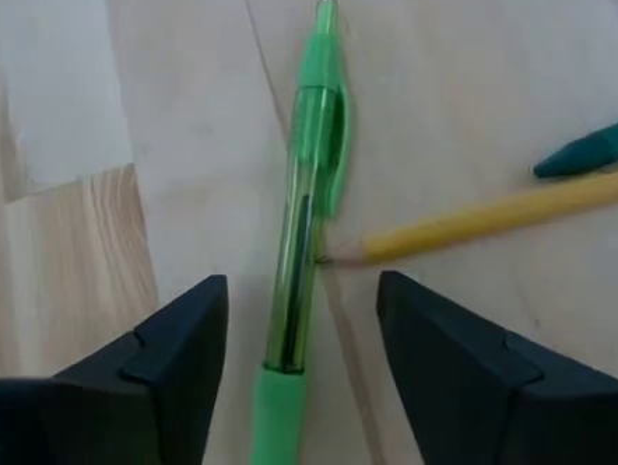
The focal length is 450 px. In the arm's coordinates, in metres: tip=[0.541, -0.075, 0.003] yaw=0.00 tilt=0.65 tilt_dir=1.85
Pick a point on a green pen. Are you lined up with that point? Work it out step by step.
Green pen: pixel (302, 200)
Spot straight below the gripper: (306, 296)
Offset right in the picture ≈ 0.000 m
Offset up in the picture ≈ 0.024 m
Picture right, in the arm's axes = (cos(yaw), sin(yaw)) = (cos(0.00), sin(0.00)) = (1.000, 0.000)
Picture up, in the arm's axes = (-sin(yaw), cos(yaw)) = (0.000, 1.000)
Move = offset right × picture right + offset up × picture up = 0.000 × (1.000, 0.000) + 0.024 × (0.000, 1.000) = (0.000, 0.024) m
Goal = tip + move = (0.541, -0.075) + (0.000, 0.024) = (0.541, -0.051) m
Length of the move = √(0.000² + 0.024²) = 0.024 m
Lined up (within 0.02 m)? 0.024 ≥ 0.02, so no
